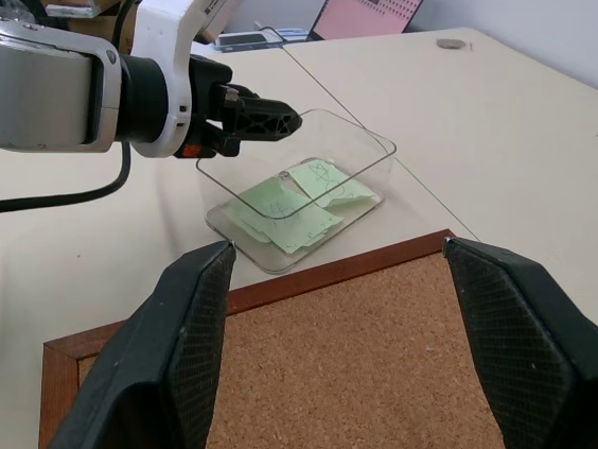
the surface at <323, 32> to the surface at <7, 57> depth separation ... 0.917 metres
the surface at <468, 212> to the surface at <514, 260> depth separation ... 0.300 metres
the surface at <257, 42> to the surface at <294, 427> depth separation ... 0.764 metres
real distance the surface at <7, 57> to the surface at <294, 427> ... 0.221 metres
